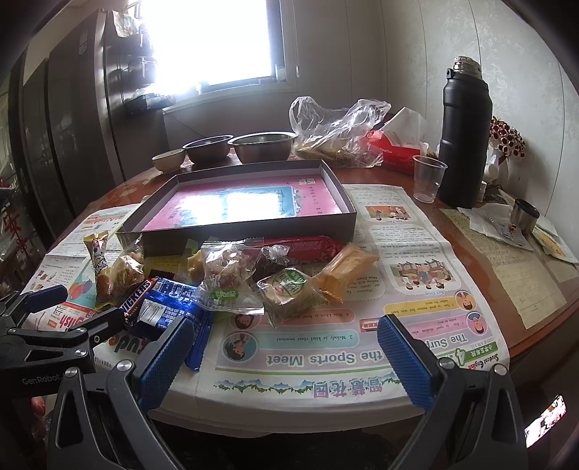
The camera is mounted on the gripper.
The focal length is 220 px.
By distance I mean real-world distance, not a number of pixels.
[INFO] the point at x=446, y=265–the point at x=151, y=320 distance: 29.9 cm.
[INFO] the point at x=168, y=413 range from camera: 11.4 cm.
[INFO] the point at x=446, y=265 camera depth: 20.8 cm.
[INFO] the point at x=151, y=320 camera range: 14.4 cm.
